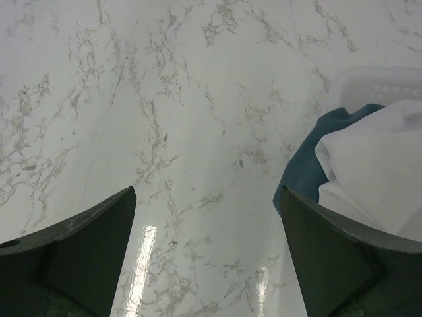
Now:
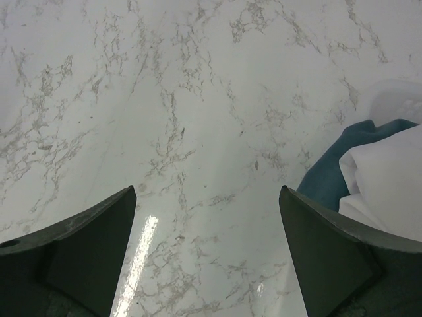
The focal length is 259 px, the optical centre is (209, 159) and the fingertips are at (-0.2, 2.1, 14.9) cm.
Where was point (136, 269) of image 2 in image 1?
[132, 279]
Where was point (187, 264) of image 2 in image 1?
[182, 268]
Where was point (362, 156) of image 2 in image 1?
[333, 142]
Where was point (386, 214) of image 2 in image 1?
[362, 196]
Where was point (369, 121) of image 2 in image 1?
[341, 109]
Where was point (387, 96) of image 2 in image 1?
[356, 82]
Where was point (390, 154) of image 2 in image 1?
[359, 139]
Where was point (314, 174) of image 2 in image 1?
[294, 165]
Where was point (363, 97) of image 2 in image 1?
[334, 86]
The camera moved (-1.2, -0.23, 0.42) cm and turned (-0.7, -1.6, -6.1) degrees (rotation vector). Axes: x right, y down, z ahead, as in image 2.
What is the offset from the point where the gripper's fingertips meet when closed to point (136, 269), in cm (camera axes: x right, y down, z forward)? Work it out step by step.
Match in image 1: (132, 279)
Lens distortion: small
Corrected for the turn = (132, 279) rotated by (0.7, 1.6, 6.1) degrees = (128, 266)
Shift in x = 128 - 136 = -8 px, too small to triangulate
Depth by eye ~ 35.8 cm
Right of the camera ~ -10.3 cm
Down from the camera ~ 15.3 cm
Offset = (right, down, depth) - fingertips = (-10.3, 15.3, 35.8) - (-0.2, 2.1, 14.9) = (-10.1, 13.2, 20.9) cm
If I closed now, would that point be between the fingertips? no
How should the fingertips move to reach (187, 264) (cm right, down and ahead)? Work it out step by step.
Match in image 1: (182, 268)
Lens distortion: small
Corrected for the turn = (182, 268) rotated by (0.7, 1.6, 6.1) degrees = (178, 261)
Shift in x = 178 - 187 = -9 px, too small to triangulate
Depth by eye ~ 35.1 cm
Right of the camera ~ -3.0 cm
Down from the camera ~ 14.4 cm
Offset = (right, down, depth) - fingertips = (-3.0, 14.4, 35.1) - (-0.2, 2.1, 14.9) = (-2.8, 12.3, 20.2) cm
If I closed now, would that point be between the fingertips? no
